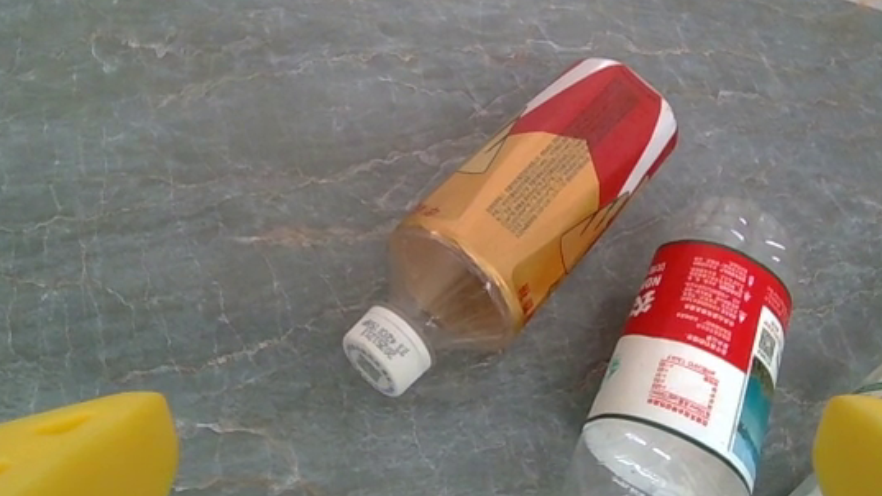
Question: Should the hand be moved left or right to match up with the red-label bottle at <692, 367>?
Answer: The red-label bottle at <692, 367> lies to the gripper's right.

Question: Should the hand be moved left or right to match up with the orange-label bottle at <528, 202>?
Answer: The orange-label bottle at <528, 202> lies to the gripper's right.

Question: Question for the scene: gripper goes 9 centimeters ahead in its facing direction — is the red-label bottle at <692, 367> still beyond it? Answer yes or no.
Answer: Yes.

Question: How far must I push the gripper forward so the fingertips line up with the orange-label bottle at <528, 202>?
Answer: In the gripper's forward direction, the gap from the tips to the orange-label bottle at <528, 202> measures 0.155 meters.

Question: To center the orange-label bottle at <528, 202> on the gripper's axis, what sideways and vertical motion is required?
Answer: To line the gripper up with the orange-label bottle at <528, 202> in its own frame, it should move 0.013 meters right and 0.043 meters down.

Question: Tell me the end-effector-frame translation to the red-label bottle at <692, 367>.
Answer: In the end effector's own frame, reaching the red-label bottle at <692, 367> takes a move of 0.074 meters right, 0.094 meters down and 0.120 meters forward.

